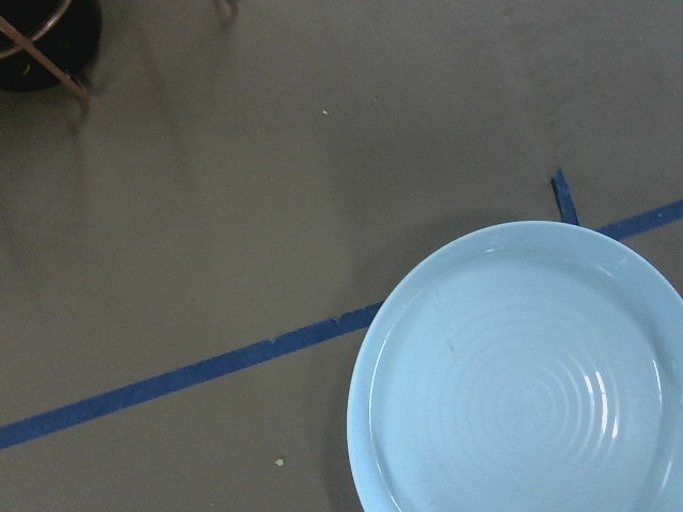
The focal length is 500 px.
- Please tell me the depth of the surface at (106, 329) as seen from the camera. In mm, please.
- The estimated depth of the surface at (106, 329) from the camera is 233 millimeters.
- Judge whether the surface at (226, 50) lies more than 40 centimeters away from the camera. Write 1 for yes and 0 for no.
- 0
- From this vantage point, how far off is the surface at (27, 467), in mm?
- Looking through the camera, the surface at (27, 467) is about 226 millimeters away.
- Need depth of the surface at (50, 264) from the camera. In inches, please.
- The distance from the camera to the surface at (50, 264) is 9.1 inches.
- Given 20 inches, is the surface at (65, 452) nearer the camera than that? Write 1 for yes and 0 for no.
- 1
